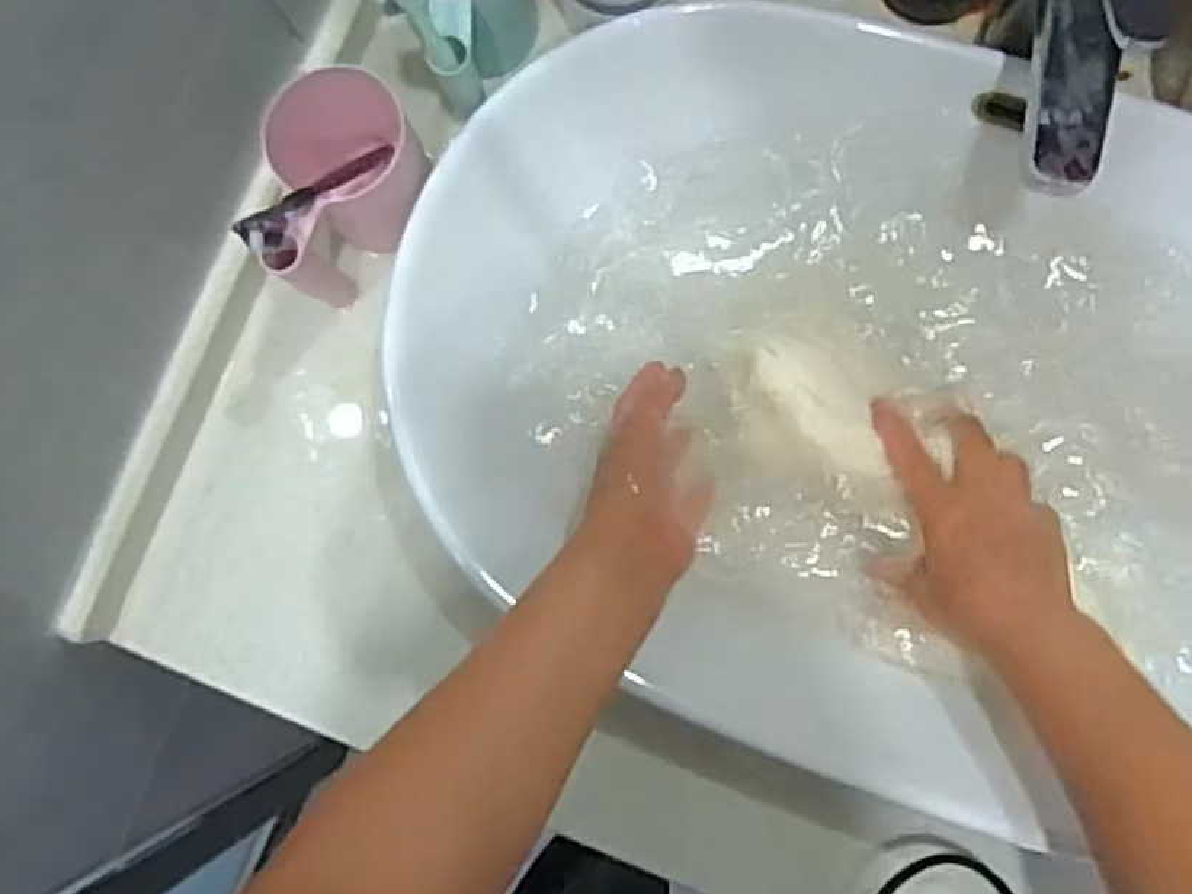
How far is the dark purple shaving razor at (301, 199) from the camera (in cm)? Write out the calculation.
Opposite edges: (238, 237), (394, 151)
Physical span across the view ~ 9.1 cm
Apparent span = sqrt((394 - 238)**2 + (237 - 151)**2) = 178 px
Focal length ~ 980 px
Depth = focal length * physical span / apparent span = 980 * 9.1 / 178 = 50.1 cm
